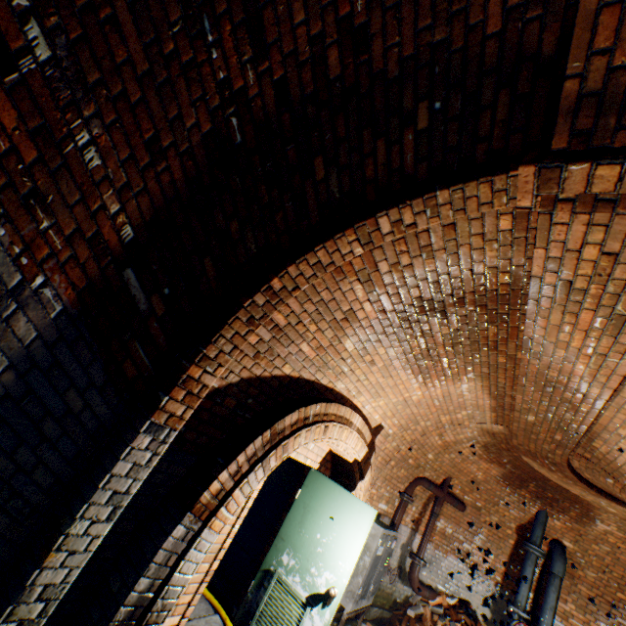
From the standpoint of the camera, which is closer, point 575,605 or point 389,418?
point 389,418

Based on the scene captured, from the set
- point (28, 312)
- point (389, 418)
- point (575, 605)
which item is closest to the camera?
point (28, 312)

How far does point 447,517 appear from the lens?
785 centimetres

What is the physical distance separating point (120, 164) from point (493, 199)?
2.31 metres

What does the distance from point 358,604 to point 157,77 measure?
24.4 ft

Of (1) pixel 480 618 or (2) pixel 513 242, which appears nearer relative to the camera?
(2) pixel 513 242

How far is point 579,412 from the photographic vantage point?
377cm

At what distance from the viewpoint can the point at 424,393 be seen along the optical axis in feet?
15.8

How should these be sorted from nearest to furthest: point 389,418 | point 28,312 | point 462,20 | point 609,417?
point 28,312
point 462,20
point 609,417
point 389,418

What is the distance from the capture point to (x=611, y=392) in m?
3.14

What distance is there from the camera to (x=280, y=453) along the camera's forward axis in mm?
3021

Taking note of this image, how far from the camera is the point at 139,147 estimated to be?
1.80 meters

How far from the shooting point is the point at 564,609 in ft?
23.5

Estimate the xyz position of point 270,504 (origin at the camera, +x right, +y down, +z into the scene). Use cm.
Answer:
(-67, 299, 490)

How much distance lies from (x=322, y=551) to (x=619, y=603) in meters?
7.96

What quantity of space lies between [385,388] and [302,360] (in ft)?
5.64

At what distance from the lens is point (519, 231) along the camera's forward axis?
7.45 feet

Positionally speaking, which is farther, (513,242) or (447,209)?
(513,242)

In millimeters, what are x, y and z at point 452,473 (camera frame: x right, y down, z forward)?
(3380, 3902, 7590)

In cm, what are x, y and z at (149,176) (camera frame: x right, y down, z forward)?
(-98, -82, 187)

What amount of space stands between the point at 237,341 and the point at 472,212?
1.94m

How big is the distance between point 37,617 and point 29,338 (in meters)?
1.63

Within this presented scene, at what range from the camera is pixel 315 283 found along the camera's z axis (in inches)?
105
